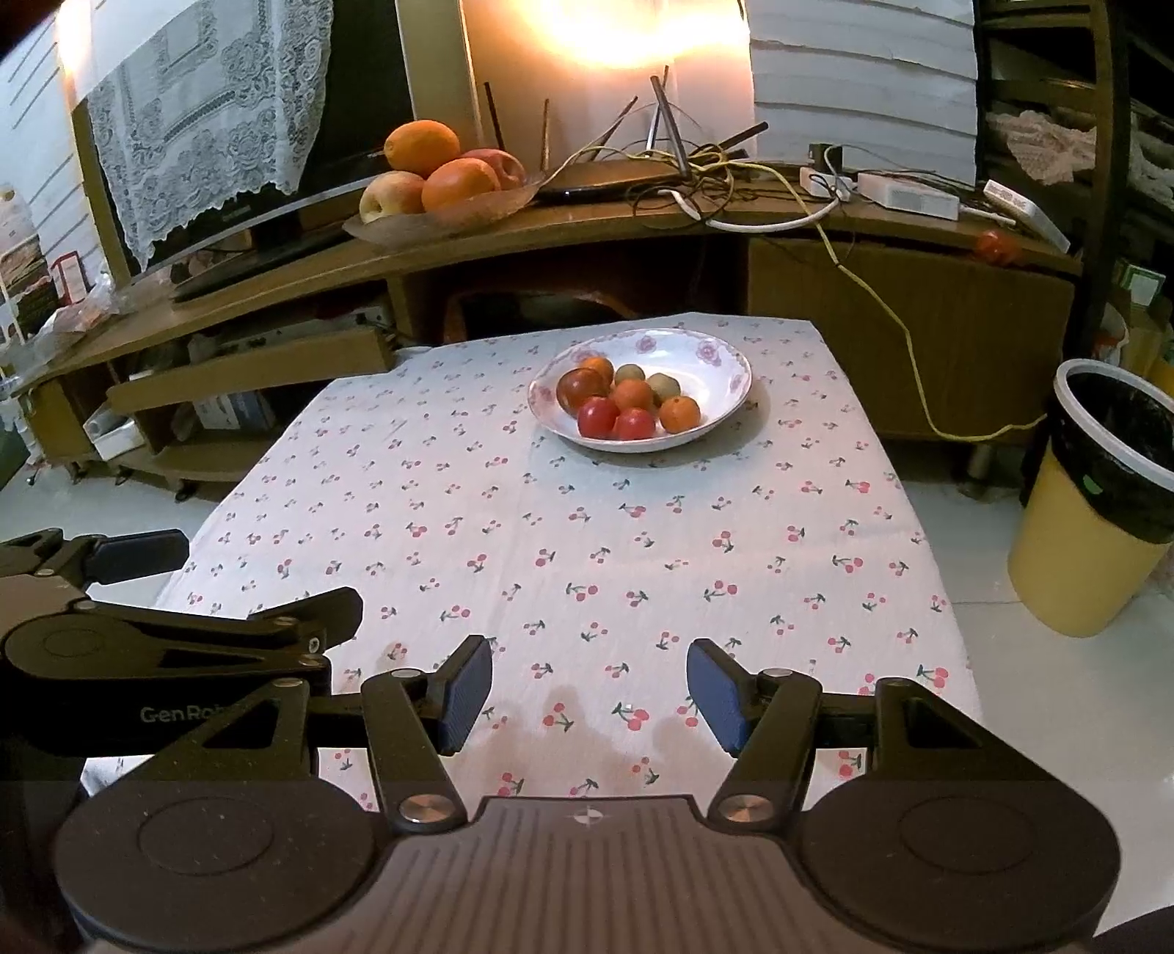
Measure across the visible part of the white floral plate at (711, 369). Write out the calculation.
True span ~ 17.8 cm
Edge pixels: (528, 397), (750, 385)
Span in the image = sqrt((750 - 528)**2 + (397 - 385)**2) = 222 px
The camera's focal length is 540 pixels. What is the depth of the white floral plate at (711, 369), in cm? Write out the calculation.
Distance from the camera = focal length * true span / span in the image = 540 * 17.8 / 222 = 43.3 cm
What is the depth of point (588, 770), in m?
0.23
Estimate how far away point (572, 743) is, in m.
0.25
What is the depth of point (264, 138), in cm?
58.9
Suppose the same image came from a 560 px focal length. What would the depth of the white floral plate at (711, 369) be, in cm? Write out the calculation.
Distance from the camera = focal length * true span / span in the image = 560 * 17.8 / 222 = 44.9 cm
